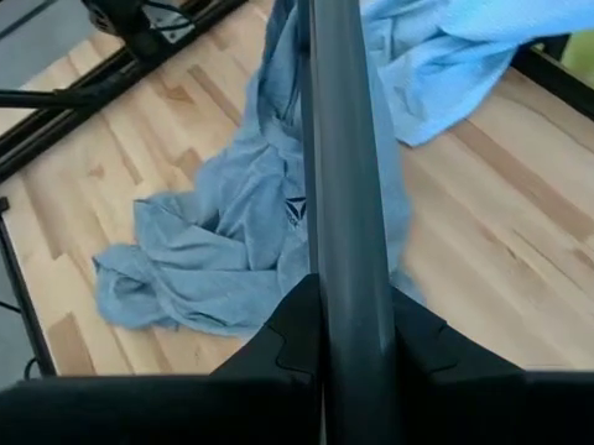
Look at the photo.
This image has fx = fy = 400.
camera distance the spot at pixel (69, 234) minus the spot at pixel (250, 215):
11 cm
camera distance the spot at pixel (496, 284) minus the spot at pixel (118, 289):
-10 cm
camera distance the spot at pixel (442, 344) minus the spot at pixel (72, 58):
-70 cm
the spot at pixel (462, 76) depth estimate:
51 cm
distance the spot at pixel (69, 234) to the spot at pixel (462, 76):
60 cm
